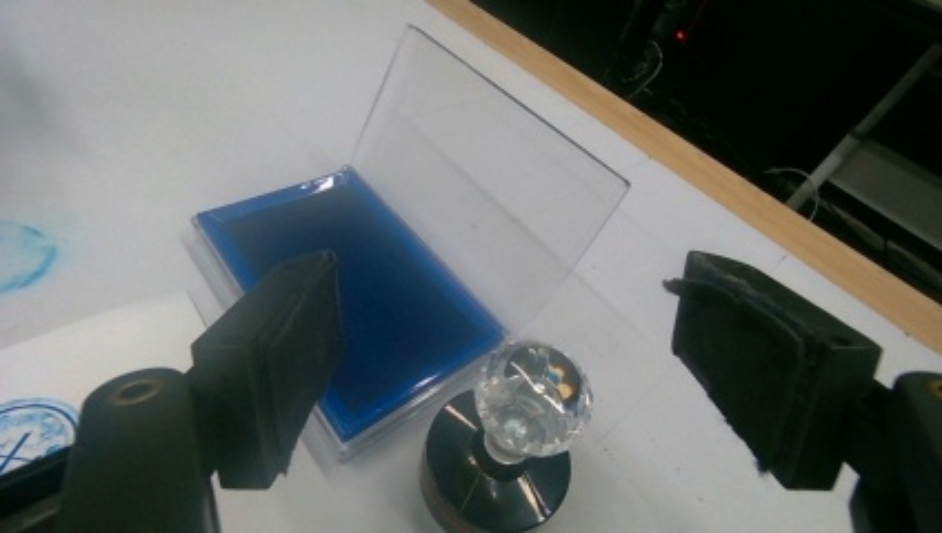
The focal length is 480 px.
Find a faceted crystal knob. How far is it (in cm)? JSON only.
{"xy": [532, 389], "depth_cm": 13.3}
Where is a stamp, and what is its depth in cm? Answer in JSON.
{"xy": [36, 418], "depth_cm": 16.8}
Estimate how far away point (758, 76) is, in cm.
154.9
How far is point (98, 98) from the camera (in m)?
0.29
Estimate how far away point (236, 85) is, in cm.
33.2
